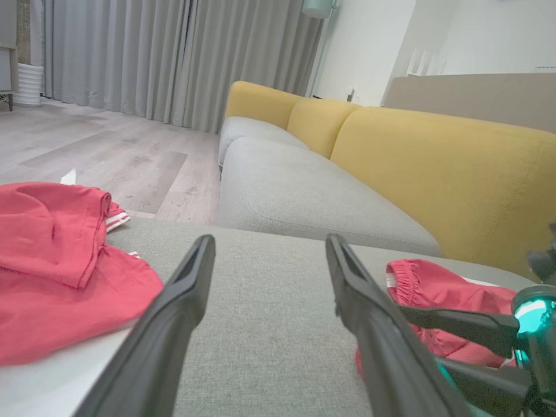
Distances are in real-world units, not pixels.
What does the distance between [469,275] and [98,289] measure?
580mm

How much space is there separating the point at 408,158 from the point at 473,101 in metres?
0.47

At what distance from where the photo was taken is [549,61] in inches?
46.14

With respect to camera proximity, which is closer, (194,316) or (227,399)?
(194,316)

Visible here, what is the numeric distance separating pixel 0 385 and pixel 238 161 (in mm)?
975

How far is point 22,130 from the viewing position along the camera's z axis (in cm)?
180.4

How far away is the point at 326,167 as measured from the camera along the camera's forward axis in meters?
1.19

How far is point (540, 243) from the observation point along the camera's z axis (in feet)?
2.35

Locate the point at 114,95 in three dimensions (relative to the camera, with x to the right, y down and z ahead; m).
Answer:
(-1.869, -1.302, 3.201)

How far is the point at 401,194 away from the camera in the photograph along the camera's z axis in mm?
1027

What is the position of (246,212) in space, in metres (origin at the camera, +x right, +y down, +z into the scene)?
(-0.073, 0.010, 0.658)

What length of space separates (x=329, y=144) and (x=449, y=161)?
94.4 cm

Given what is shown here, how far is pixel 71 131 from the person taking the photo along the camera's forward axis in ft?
6.80

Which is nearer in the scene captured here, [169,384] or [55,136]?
[169,384]

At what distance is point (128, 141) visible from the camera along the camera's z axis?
2221 mm

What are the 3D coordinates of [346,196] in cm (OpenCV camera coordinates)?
(19.5, -3.3, 81.7)

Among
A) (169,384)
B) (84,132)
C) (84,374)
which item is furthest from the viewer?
(84,132)

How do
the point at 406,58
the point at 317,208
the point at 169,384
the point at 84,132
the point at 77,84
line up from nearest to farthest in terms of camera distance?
the point at 169,384 < the point at 317,208 < the point at 406,58 < the point at 84,132 < the point at 77,84

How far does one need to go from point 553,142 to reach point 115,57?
12.268ft

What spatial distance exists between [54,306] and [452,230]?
878mm

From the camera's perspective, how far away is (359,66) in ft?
7.38

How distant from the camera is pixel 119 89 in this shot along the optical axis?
10.486ft

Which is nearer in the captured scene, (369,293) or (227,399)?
(369,293)
